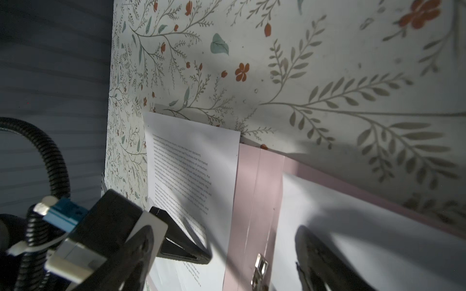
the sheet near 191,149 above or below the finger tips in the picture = above
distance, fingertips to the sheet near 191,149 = 13 cm
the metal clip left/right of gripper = right
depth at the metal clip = 14 cm
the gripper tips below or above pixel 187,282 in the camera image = above
